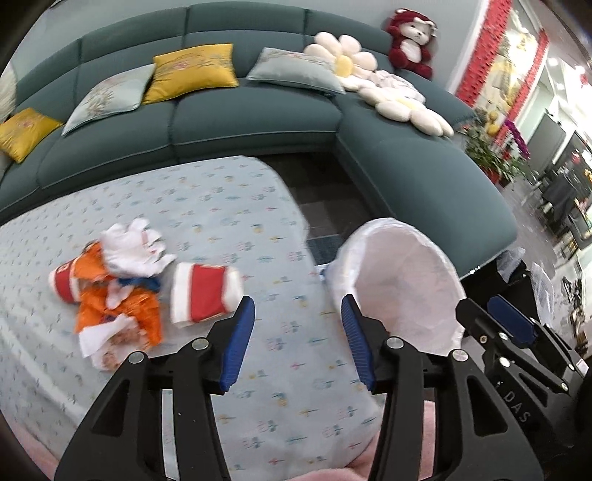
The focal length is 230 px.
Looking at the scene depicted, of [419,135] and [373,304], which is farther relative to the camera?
[419,135]

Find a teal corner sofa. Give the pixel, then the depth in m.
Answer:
(259, 114), 0.771 m

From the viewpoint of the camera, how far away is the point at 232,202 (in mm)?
391

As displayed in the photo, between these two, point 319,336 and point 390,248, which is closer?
point 319,336

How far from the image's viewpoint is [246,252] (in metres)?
0.337

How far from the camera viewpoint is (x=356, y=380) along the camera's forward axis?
9.74 inches

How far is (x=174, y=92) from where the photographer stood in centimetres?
71.9

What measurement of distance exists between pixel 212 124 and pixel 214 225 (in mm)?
569

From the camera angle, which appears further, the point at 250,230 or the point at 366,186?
the point at 366,186

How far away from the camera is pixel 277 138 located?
86.3cm

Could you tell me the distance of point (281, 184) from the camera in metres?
0.456

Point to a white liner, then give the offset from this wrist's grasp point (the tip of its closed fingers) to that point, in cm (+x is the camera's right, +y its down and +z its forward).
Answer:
[404,285], offset (23.9, 6.3, 33.0)

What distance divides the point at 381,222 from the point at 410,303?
219mm

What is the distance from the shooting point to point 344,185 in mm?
1181

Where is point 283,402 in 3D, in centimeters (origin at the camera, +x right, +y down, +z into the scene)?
(-1.6, 19.3, 22.2)

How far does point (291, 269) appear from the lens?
0.333 meters

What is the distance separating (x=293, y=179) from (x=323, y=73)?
56.5 cm

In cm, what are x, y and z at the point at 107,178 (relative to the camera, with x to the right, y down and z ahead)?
(-75.9, -24.9, 65.1)

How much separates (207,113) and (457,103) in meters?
1.499
